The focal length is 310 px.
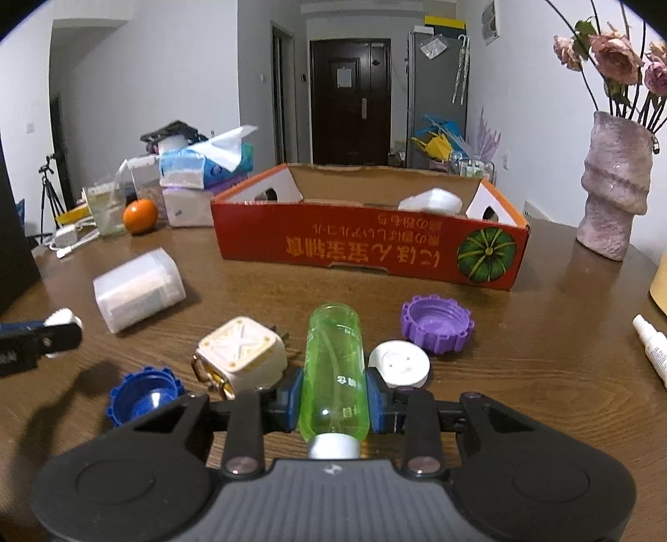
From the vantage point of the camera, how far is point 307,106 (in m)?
3.935

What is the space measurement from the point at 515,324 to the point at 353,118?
4.697 meters

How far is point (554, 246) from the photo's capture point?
0.394 meters

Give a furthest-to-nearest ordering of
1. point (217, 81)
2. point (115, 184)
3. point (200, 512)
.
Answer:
point (217, 81)
point (115, 184)
point (200, 512)

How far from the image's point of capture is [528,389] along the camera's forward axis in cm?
18.1

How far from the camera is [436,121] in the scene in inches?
85.09

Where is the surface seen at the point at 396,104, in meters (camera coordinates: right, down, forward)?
(0.895, -2.862, 3.823)

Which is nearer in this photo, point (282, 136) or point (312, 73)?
point (282, 136)

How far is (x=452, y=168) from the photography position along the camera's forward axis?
1.866 m

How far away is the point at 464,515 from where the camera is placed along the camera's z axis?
0.132 feet

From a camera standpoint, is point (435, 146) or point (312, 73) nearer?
point (435, 146)

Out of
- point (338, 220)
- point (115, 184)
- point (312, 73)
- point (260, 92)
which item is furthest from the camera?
point (312, 73)

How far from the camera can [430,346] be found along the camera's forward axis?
0.670ft

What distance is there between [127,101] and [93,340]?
3.442 m

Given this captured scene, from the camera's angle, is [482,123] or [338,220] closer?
[338,220]

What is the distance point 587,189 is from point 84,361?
28.10 inches

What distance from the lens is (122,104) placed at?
2.186m

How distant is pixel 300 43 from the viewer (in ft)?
10.474

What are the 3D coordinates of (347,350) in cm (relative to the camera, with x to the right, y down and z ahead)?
(0.6, 2.2, 14.0)

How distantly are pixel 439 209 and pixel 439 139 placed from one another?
2.455 m

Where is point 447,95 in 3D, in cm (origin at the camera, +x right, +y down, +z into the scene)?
(104.5, -190.2, 227.3)

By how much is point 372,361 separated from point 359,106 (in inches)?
186.59

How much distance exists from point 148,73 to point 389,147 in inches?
135.79
